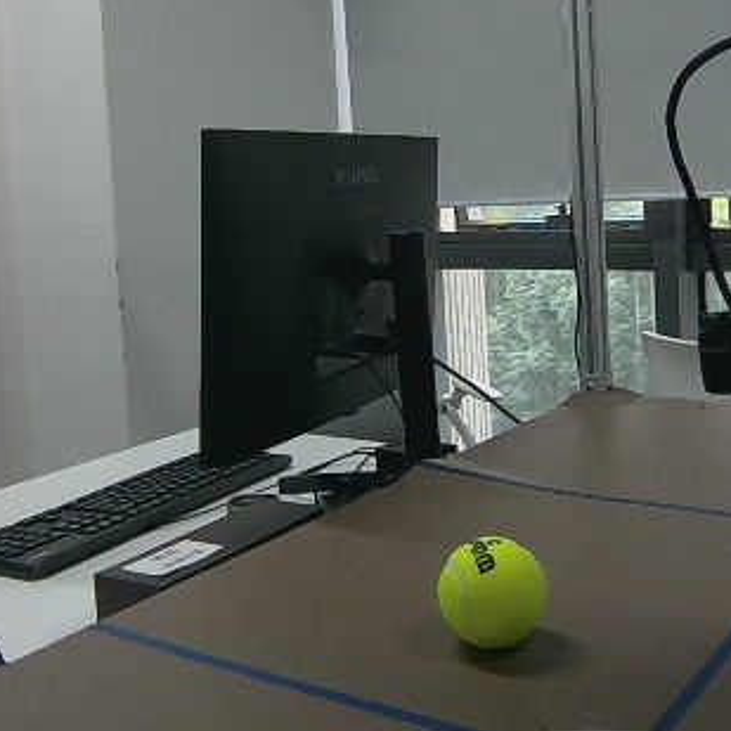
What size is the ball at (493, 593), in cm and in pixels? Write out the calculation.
True size ≈ 6.4 cm
Edge pixels: (493, 538), (493, 647)
Size in pixels = 647 − 538 = 109 px
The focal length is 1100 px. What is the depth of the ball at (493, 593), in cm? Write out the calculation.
Depth = focal length × true size ÷ size in pixels = 1100 × 6.4 ÷ 109 = 64.6 cm
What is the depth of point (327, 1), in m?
2.877
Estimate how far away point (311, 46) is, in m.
2.820
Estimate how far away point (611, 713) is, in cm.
60.3
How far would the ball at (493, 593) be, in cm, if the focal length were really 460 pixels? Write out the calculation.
Depth = focal length × true size ÷ size in pixels = 460 × 6.4 ÷ 109 = 27.0 cm
